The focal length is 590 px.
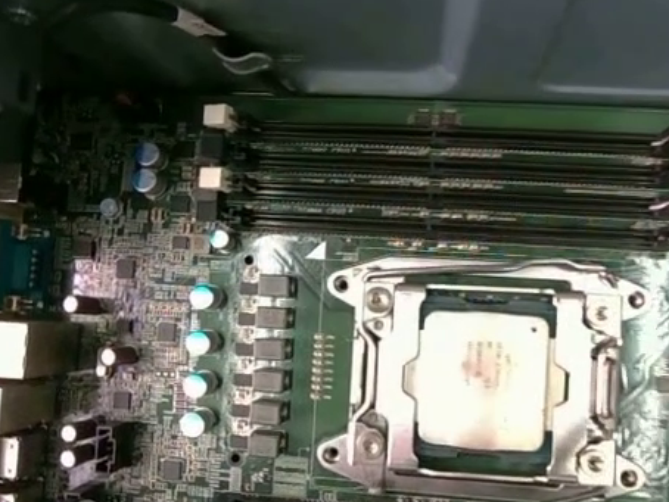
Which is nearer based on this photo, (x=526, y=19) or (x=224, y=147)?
(x=526, y=19)

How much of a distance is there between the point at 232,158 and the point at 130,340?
71 mm

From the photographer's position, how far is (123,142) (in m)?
0.209

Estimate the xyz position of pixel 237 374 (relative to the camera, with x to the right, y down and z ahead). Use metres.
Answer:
(-0.032, 0.041, 0.193)

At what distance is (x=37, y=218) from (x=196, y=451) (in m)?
0.099

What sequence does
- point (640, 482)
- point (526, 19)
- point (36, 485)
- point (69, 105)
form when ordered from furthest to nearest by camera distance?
point (69, 105), point (36, 485), point (640, 482), point (526, 19)

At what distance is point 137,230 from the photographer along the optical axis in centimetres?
20.5

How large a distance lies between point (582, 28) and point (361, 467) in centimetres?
14.1

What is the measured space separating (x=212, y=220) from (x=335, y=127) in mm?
51

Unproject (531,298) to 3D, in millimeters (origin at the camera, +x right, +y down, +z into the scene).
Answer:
(62, 15, 181)

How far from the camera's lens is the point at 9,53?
0.163 metres

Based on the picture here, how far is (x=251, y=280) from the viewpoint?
19.7 cm

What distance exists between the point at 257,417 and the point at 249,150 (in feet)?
0.283

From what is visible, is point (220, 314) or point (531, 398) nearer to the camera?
point (531, 398)

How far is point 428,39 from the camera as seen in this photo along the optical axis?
0.167 meters

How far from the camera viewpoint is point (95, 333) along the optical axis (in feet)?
0.664

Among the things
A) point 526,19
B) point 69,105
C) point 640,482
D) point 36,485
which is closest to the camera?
point 526,19

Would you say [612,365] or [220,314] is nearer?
[612,365]

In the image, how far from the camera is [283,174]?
19.9 cm

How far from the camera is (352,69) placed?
19.2 centimetres

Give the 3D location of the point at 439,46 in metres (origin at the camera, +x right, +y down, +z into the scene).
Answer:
(0.030, -0.059, 0.170)

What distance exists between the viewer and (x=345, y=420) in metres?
0.188

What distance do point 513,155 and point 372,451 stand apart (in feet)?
0.345
